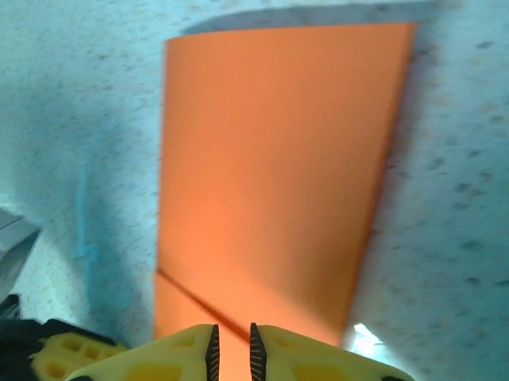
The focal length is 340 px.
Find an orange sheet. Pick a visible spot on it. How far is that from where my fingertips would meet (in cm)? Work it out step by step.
Where the fingertips would meet: at (235, 341), depth ≈ 9.3 cm
Orange sheet: at (279, 116), depth ≈ 10.8 cm
Ahead = object depth - fingertip depth = 10.8 - 9.3 = 1.5 cm
Right of the fingertips ≈ 1.4 cm
Down from the fingertips ≈ -6.5 cm
Distance = √(ahead² + right² + down²) = √(1.5² + 1.4² + (-6.5)²) = 6.8 cm
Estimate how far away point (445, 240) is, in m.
0.081
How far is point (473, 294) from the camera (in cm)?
7.9
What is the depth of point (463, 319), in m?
0.081
